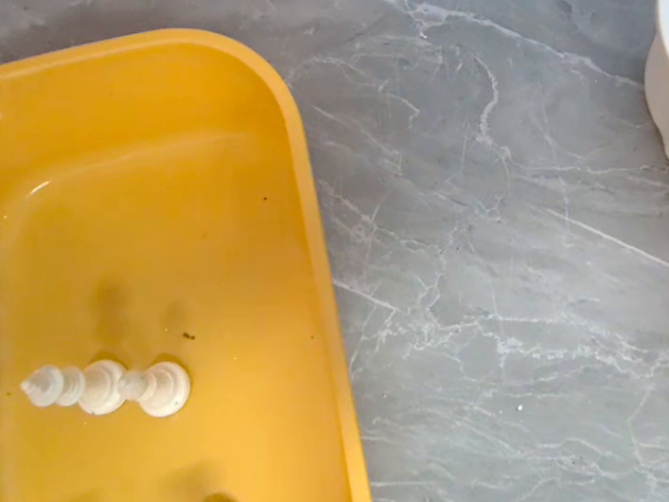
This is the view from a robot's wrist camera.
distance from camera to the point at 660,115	24.9 cm
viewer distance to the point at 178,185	30.6 cm
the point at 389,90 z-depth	29.9 cm
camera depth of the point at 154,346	29.3 cm
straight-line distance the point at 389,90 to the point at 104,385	16.5 cm
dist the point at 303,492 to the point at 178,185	13.5 cm
